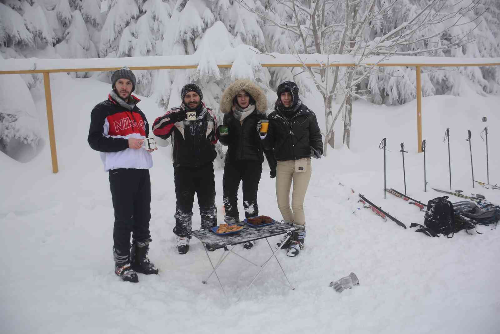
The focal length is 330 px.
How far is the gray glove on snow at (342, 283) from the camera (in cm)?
315.4
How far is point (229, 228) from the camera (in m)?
3.273
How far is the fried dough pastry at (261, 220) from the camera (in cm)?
350.4
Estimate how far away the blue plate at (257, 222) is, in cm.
347.5
